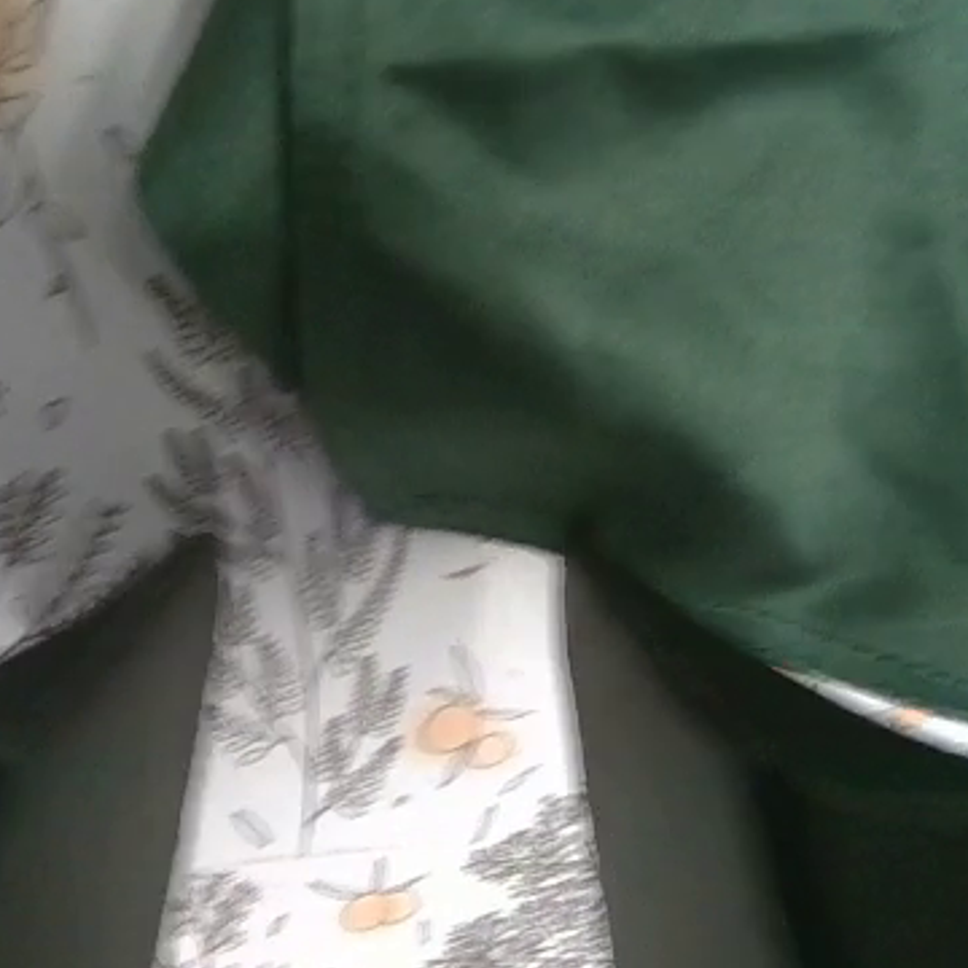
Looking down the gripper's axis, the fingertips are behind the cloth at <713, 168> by 1.9cm.
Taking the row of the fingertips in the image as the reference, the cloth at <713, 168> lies above it.
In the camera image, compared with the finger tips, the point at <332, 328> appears higher.
